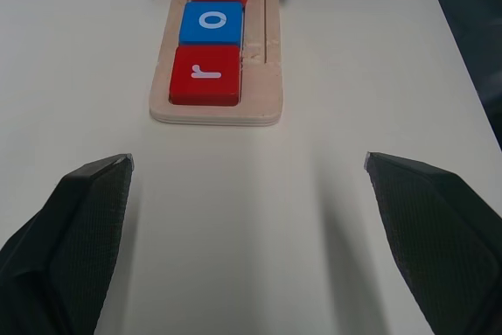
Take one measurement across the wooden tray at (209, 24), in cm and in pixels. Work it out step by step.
Actual span ≈ 6.0 cm
Edges: (166, 24), (279, 24)
Apparent span = 279 − 166 = 113 px
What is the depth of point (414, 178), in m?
0.08
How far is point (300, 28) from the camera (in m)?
0.19
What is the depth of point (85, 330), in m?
0.07
